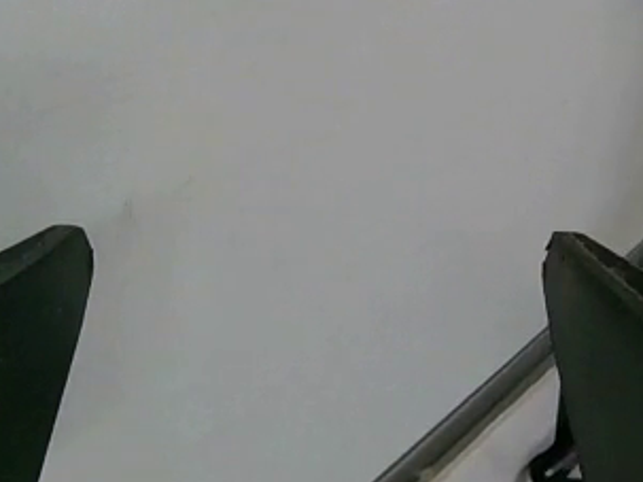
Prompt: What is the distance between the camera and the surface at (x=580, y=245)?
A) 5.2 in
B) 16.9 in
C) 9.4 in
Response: A)

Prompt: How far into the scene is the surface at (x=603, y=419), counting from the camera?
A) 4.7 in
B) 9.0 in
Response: A)

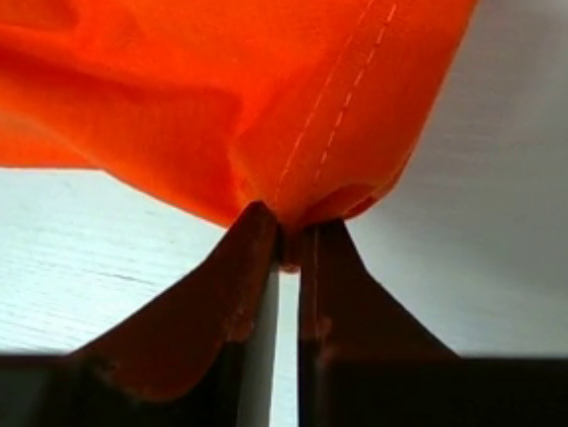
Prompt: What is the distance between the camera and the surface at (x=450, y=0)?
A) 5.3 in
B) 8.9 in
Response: A)

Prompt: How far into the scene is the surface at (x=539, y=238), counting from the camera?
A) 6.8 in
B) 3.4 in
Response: A)

